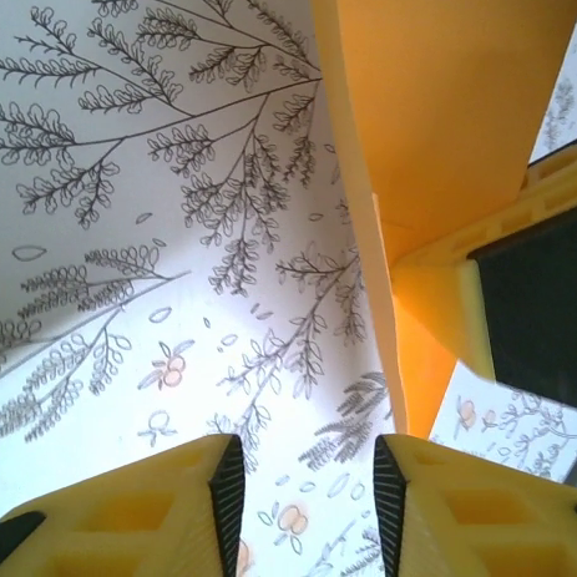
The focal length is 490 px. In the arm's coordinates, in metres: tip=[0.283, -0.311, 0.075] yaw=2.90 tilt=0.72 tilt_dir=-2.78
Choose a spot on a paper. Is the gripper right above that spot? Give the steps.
Paper: at (445, 116)
Going straight down, the gripper lands at: (187, 384)
Error right in the picture ≈ 0.060 m
Error up in the picture ≈ 0.075 m
Picture right, in the arm's axes = (cos(yaw), sin(yaw)) = (cos(2.90), sin(2.90)) = (-0.971, 0.239)
Picture up, in the arm's axes = (-sin(yaw), cos(yaw)) = (-0.239, -0.971)
Move = error right × picture right + error up × picture up = 0.060 × (-0.971, 0.239) + 0.075 × (-0.239, -0.971) = (-0.076, -0.058) m
New position = tip + move = (0.283, -0.311) + (-0.076, -0.058) = (0.207, -0.369) m
Length of the move = √((-0.076)² + (-0.058)²) = 0.096 m
Lined up (within 0.02 m)? 0.096 ≥ 0.02, so no
